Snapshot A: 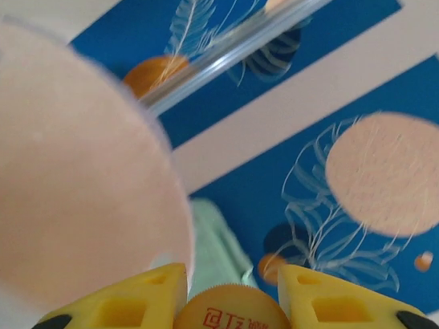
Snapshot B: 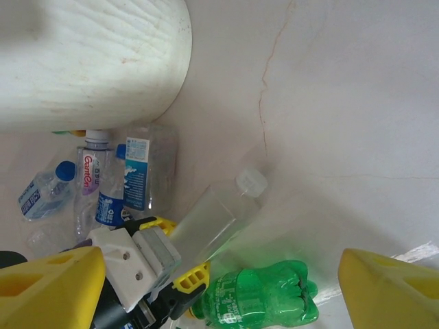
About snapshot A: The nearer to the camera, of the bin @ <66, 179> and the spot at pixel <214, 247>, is the bin @ <66, 179>.
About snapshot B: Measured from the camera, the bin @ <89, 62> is 22.8 cm away.
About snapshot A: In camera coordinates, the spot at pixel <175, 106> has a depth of 76.0 cm.
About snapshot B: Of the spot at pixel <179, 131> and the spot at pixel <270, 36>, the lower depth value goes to the spot at pixel <270, 36>.
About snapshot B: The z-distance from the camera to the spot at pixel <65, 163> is 45.6 cm.
